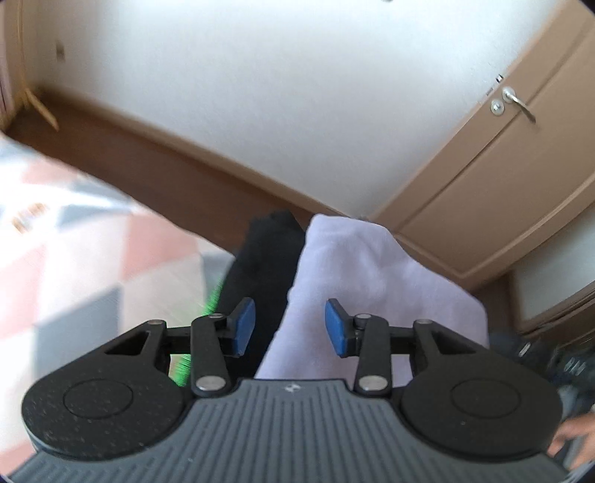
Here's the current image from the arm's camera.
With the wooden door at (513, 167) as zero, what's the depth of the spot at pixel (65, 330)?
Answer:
-484 millimeters
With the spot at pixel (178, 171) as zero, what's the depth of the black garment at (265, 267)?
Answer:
-936 millimeters
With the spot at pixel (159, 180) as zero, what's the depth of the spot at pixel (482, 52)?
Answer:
-529 millimeters
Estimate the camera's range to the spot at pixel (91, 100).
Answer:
1043 millimeters
